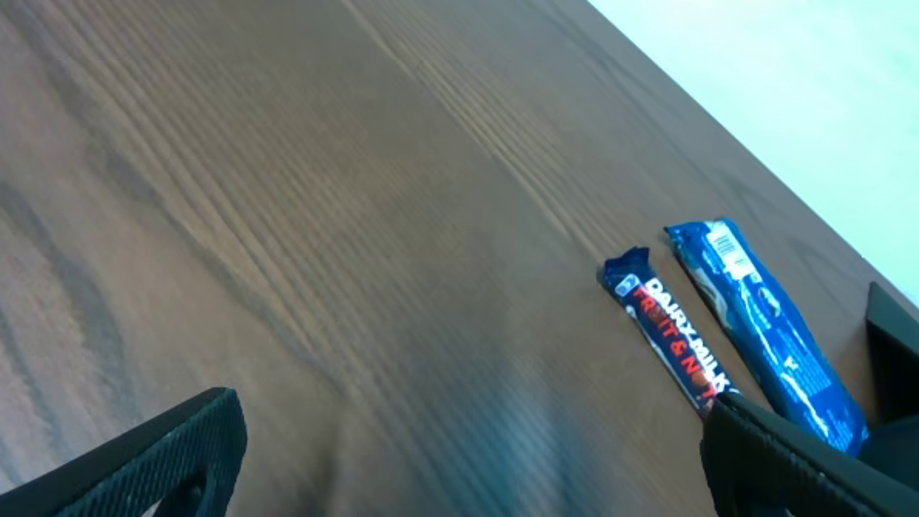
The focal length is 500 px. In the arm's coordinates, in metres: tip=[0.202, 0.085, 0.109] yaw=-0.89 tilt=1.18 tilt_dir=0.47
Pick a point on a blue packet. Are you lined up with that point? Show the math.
Blue packet: pixel (746, 298)
Spot straight below the gripper: below the image
Error right in the image ≈ 0.249 m
Error up in the image ≈ 0.144 m
Image right, in the arm's axes = (cos(yaw), sin(yaw)) = (cos(-0.89), sin(-0.89)) = (0.629, -0.777)
Image up, in the arm's axes = (-sin(yaw), cos(yaw)) = (0.777, 0.629)
Move = error right * image right + error up * image up = 0.249 * (0.629, -0.777) + 0.144 * (0.777, 0.629) = (0.269, -0.103) m
New position = tip + move = (0.202, 0.085) + (0.269, -0.103) = (0.471, -0.018) m
Distance to move = sqrt(0.269^2 + (-0.103)^2) = 0.288 m
Lined up (within 0.02 m)? 0.288 >= 0.02, so no
